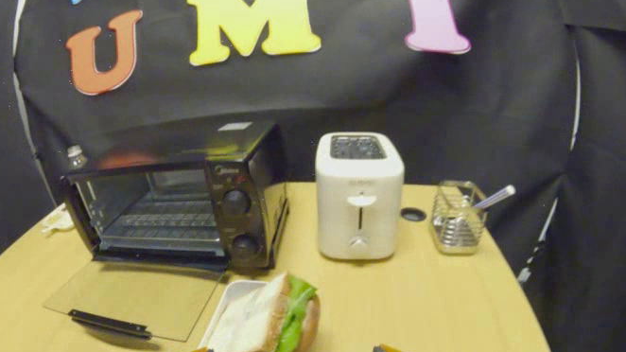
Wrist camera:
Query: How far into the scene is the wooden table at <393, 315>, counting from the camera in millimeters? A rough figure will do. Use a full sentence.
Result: The camera depth at the wooden table at <393, 315> is 321 mm.
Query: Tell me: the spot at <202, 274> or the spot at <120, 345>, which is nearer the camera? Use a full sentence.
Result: Of the two, the spot at <202, 274> and the spot at <120, 345>, the one nearest the camera is the spot at <120, 345>.
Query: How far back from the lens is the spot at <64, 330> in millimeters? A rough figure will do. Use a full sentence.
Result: From the viewpoint of this photo, the spot at <64, 330> is 265 mm away.
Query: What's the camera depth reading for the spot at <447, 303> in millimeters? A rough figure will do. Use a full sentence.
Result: The camera's distance to the spot at <447, 303> comes out to 334 mm.
